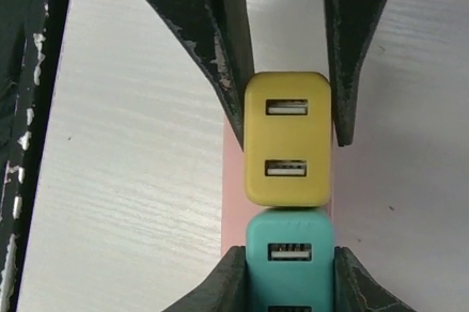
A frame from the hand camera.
- If this image were a map with north pointing down, which of the teal charger or the plug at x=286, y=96 would lie further north?
= the teal charger
- If the items were listed from top to bottom as they appear in the image, would the plug come after the teal charger?
= no
